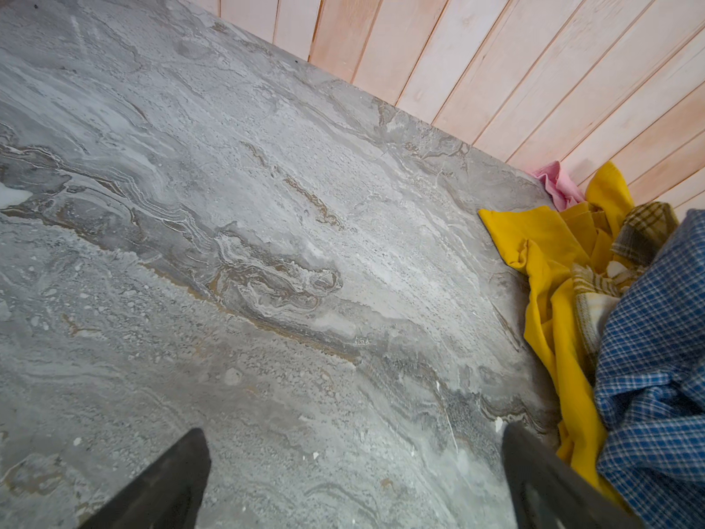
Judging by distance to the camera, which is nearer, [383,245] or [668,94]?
[383,245]

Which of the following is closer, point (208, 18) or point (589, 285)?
point (589, 285)

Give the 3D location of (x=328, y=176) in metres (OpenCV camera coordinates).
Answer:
(-0.025, -0.083, 0.303)

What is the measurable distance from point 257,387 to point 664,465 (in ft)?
0.889

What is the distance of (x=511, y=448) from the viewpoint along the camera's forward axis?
0.087 metres

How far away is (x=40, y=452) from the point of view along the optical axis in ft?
0.464

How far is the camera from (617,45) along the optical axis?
368 millimetres

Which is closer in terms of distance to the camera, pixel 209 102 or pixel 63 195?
pixel 63 195

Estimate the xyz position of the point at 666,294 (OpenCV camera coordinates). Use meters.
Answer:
(0.244, 0.022, 0.228)

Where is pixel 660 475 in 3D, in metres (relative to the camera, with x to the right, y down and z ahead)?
(0.211, 0.135, 0.198)

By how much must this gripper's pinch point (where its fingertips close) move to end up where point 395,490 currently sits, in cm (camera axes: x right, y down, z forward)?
(2.8, 8.5, 9.7)

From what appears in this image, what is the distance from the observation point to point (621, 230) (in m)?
0.367

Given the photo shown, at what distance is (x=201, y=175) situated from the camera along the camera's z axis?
24.8 cm

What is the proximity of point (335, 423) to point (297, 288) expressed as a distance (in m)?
0.095

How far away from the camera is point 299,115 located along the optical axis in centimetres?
33.2

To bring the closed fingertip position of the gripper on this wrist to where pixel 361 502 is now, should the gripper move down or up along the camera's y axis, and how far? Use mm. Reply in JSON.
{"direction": "down", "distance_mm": 84}

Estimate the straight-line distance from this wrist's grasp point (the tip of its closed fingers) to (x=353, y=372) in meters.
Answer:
0.125

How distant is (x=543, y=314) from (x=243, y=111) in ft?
1.197

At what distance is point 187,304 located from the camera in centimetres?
19.7

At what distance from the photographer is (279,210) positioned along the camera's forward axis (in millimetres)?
261

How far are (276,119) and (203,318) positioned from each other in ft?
0.695

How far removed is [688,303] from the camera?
0.706 ft

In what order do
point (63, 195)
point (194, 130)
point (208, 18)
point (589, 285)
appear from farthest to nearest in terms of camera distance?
point (208, 18), point (589, 285), point (194, 130), point (63, 195)

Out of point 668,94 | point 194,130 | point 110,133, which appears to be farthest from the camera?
point 668,94

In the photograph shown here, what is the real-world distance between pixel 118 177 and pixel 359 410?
0.776ft

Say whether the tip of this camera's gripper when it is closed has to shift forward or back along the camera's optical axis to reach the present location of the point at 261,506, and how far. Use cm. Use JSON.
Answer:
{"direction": "forward", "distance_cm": 6.9}

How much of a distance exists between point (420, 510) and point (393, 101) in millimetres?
449
